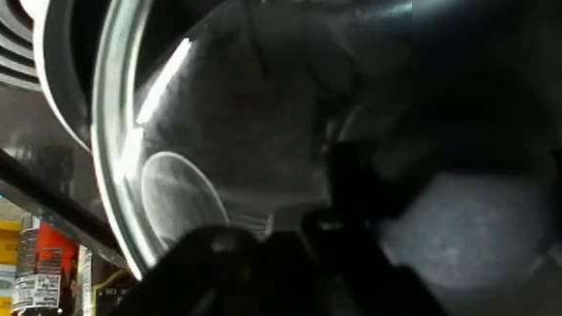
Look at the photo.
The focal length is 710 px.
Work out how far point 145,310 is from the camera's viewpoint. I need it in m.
roughly 0.103 m
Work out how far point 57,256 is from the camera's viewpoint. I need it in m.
roughly 0.608 m
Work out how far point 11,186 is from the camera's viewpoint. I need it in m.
roughly 0.453 m
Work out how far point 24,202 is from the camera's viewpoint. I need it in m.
roughly 0.477 m
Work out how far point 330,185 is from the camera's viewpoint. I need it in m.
roughly 0.147 m
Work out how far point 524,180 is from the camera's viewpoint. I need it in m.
roughly 0.145 m
